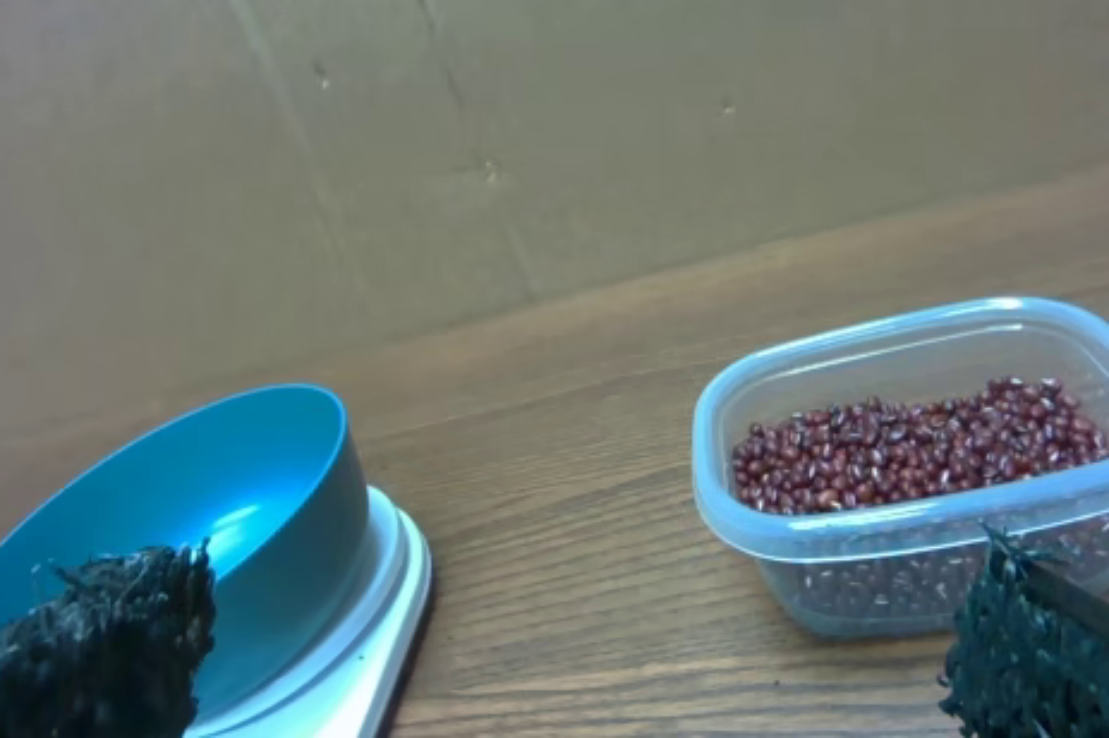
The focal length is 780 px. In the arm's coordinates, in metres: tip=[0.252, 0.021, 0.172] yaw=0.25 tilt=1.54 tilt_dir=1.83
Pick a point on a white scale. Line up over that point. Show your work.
White scale: pixel (326, 698)
Going straight down, the gripper lands: below the picture
Error right in the picture: about -0.167 m
Error up in the picture: about 0.139 m
Picture right, in the arm's axes = (cos(yaw), sin(yaw)) = (cos(0.25), sin(0.25)) = (0.969, 0.247)
Picture up, in the arm's axes = (-sin(yaw), cos(yaw)) = (-0.247, 0.969)
Move = error right * picture right + error up * picture up = -0.167 * (0.969, 0.247) + 0.139 * (-0.247, 0.969) = (-0.196, 0.093) m
Target = tip + move = (0.252, 0.021) + (-0.196, 0.093) = (0.056, 0.114) m
Length of the move = sqrt((-0.196)^2 + 0.093^2) = 0.217 m
Lined up to begin with (within 0.02 m)? 0.217 >= 0.02, so no
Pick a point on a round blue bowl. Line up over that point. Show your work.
Round blue bowl: pixel (243, 482)
Going straight down, the gripper lands: below the picture
Error right in the picture: about -0.234 m
Error up in the picture: about 0.251 m
Picture right, in the arm's axes = (cos(yaw), sin(yaw)) = (cos(0.25), sin(0.25)) = (0.969, 0.247)
Picture up, in the arm's axes = (-sin(yaw), cos(yaw)) = (-0.247, 0.969)
Move = error right * picture right + error up * picture up = -0.234 * (0.969, 0.247) + 0.251 * (-0.247, 0.969) = (-0.289, 0.185) m
Target = tip + move = (0.252, 0.021) + (-0.289, 0.185) = (-0.037, 0.206) m
Length of the move = sqrt((-0.289)^2 + 0.185^2) = 0.343 m
Lined up to begin with (within 0.02 m)? 0.343 >= 0.02, so no
